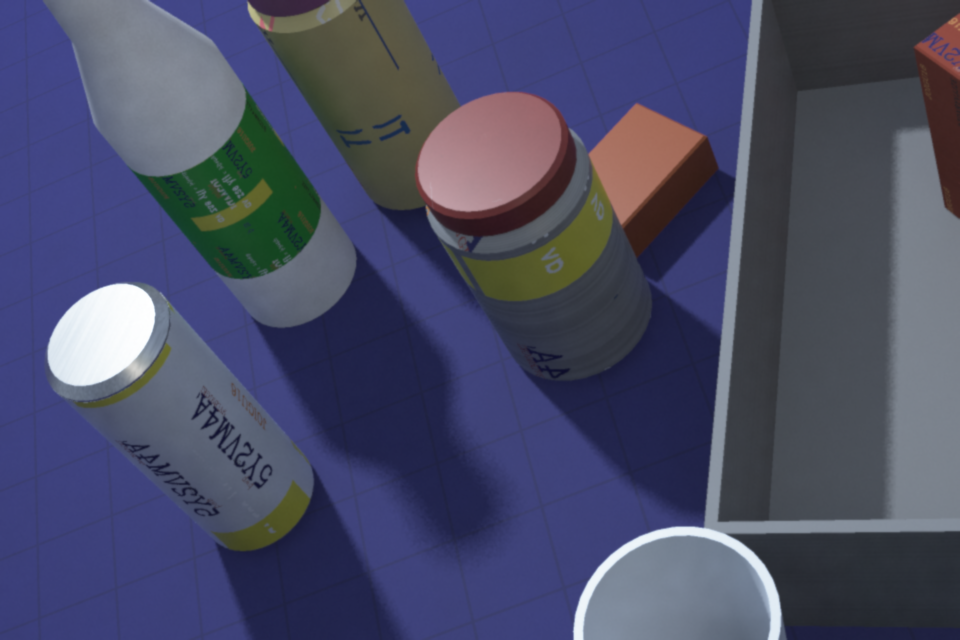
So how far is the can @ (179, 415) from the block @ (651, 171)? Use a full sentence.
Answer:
Measured point to point, the can @ (179, 415) and the block @ (651, 171) are 0.231 metres apart.
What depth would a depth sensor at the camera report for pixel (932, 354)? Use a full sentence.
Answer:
The distance between the lens and pixel (932, 354) is 0.603 metres.
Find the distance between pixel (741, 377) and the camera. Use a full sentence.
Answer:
In camera coordinates, pixel (741, 377) has a depth of 0.560 metres.
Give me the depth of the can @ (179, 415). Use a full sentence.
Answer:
From the lens, the can @ (179, 415) is about 0.588 metres away.
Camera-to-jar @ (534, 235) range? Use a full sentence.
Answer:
The camera's distance to the jar @ (534, 235) comes out to 0.579 metres.
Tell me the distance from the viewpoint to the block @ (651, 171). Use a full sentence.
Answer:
In camera coordinates, the block @ (651, 171) has a depth of 0.677 metres.
